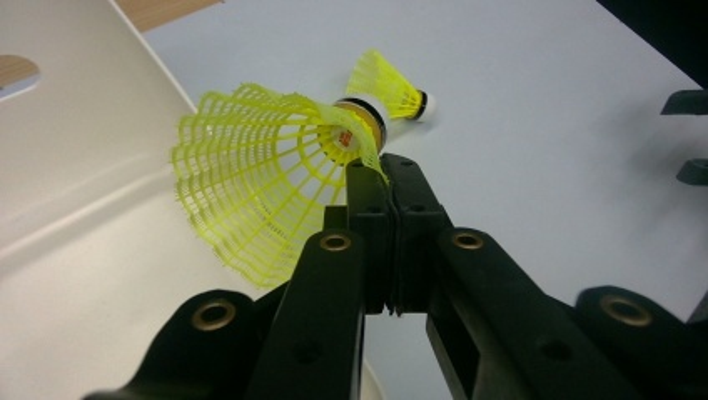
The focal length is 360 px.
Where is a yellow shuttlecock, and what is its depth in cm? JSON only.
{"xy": [376, 80], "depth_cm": 29.1}
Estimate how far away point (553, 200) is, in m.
0.340
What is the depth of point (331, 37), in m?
0.369
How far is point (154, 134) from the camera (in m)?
0.281
